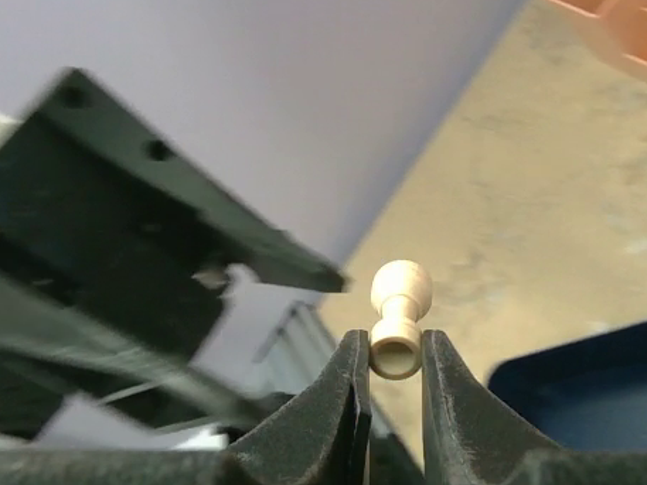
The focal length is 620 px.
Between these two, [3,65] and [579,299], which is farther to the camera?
[3,65]

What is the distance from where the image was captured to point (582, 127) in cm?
52.4

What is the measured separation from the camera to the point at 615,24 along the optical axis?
0.45 metres

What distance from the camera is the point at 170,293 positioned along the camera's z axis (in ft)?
0.81

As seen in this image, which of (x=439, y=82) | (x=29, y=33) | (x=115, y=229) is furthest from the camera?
(x=439, y=82)

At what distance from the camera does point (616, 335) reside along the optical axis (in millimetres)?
354

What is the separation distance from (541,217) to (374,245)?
23.3 cm

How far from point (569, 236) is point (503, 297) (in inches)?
3.02

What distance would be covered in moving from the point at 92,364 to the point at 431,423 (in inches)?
5.78

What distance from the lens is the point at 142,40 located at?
23.78 inches

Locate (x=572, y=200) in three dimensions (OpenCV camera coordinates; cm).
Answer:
(20.9, -3.6, 49.8)

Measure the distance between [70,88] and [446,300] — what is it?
0.41 meters

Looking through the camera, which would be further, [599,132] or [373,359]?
[599,132]

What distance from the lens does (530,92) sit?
0.60m

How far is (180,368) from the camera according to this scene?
0.620ft

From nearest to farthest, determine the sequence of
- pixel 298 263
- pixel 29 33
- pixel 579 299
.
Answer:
pixel 298 263, pixel 579 299, pixel 29 33

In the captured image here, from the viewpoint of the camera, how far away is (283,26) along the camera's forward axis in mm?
637

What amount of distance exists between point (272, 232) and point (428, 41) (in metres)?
0.55

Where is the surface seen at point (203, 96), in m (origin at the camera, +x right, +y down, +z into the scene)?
(-0.116, -0.143, 0.639)

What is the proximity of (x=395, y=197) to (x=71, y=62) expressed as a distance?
34.9cm

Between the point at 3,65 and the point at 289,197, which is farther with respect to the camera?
the point at 289,197

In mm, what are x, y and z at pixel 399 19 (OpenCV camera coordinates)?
(84, -239, 668)

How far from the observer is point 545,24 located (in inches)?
24.87
